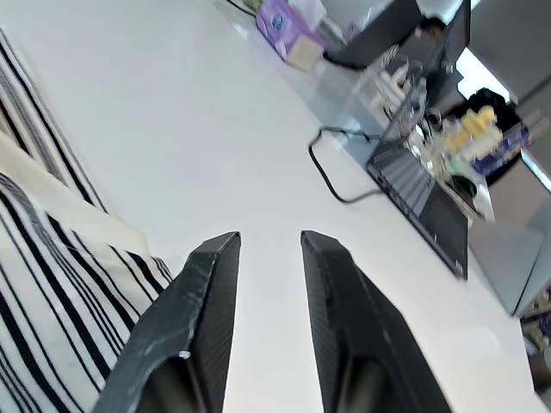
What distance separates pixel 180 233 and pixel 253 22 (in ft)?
1.980

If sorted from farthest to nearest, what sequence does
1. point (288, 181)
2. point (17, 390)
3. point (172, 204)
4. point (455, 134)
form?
point (455, 134)
point (288, 181)
point (172, 204)
point (17, 390)

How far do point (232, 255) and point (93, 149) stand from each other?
0.161 metres

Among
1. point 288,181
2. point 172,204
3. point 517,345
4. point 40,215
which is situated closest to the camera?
point 40,215

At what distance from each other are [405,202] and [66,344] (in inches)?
19.18

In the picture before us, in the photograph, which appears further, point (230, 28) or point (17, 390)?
point (230, 28)

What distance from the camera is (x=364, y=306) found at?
62 mm

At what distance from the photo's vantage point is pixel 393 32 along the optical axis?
83.5 centimetres

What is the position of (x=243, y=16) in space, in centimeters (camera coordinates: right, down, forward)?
(-6.8, -44.8, 57.0)

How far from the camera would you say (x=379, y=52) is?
92.6 cm

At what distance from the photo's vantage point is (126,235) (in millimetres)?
167

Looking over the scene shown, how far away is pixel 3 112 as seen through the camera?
6.45 inches

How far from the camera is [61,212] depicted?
153 millimetres

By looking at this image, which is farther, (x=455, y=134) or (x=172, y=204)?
(x=455, y=134)

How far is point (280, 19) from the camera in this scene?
0.528 m

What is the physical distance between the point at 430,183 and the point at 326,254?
2.230 ft

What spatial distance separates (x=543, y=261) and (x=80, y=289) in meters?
0.682

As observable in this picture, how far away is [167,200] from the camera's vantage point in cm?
19.9

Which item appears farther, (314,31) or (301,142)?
(314,31)

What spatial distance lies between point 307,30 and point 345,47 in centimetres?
29.5

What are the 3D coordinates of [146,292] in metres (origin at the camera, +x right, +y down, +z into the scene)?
(-0.076, 0.042, 0.155)

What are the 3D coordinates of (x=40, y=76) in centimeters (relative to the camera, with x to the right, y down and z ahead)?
(-17.9, -11.1, 19.6)

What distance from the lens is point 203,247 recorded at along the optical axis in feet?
0.270
